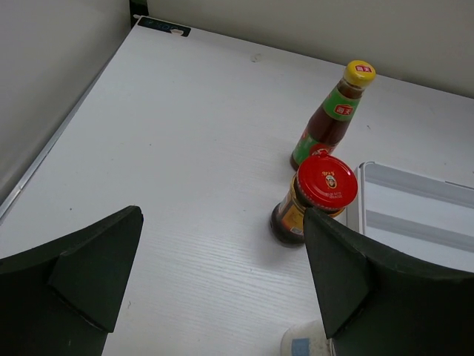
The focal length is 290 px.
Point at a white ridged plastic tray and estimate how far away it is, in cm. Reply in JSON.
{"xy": [420, 215], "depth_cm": 45.4}
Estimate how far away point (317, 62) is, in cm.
63.2
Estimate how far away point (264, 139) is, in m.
0.50
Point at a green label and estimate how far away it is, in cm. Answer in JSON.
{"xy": [338, 107], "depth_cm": 35.6}
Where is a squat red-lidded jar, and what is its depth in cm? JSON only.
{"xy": [323, 185], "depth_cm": 30.2}
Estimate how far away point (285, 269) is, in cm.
38.9
